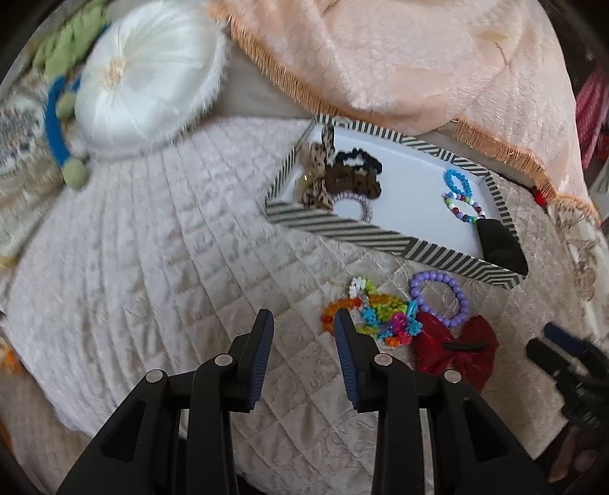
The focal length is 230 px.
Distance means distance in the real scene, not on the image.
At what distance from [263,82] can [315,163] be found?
28.6cm

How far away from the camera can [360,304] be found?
19.8 centimetres

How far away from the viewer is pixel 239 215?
0.846 feet

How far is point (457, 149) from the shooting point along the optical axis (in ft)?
1.276

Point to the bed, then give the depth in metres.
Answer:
(160, 274), 0.207 metres

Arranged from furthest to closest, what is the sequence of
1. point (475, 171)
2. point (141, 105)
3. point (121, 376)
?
point (475, 171), point (141, 105), point (121, 376)

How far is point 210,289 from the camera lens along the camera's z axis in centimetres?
20.3

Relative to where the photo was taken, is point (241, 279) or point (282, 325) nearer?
point (282, 325)

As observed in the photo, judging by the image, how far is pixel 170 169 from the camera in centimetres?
30.6

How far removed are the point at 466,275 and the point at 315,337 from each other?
18.9 centimetres

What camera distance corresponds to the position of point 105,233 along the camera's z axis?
0.759 feet

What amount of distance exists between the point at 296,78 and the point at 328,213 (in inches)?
13.17

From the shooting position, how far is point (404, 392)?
60 millimetres

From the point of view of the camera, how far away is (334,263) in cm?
22.9

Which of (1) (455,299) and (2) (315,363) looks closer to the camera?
(2) (315,363)

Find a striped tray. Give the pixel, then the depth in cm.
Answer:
(343, 224), 22.0 cm

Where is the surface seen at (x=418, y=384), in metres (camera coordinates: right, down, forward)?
(0.041, 0.046, 0.067)

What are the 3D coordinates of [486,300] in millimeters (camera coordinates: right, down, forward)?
(215, 53, 213)

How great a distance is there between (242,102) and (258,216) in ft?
1.170
